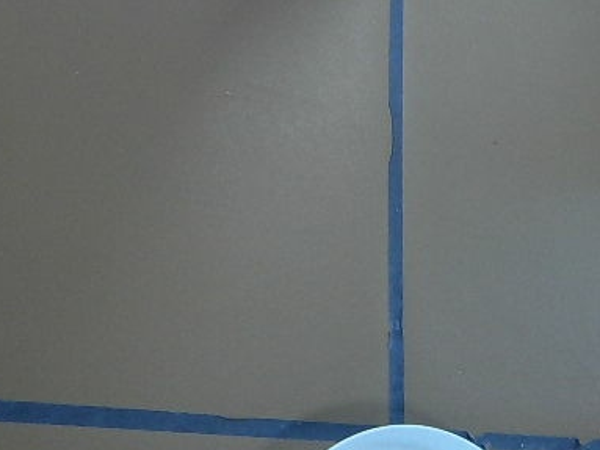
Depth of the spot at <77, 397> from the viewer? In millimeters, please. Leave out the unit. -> 350
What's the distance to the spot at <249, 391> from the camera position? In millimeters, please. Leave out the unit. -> 387
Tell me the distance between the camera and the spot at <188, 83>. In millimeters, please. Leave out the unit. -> 407
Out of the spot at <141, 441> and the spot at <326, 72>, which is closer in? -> spot at <141, 441>
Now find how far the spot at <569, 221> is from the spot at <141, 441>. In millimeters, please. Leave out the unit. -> 312
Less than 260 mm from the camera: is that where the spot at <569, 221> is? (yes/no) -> No.
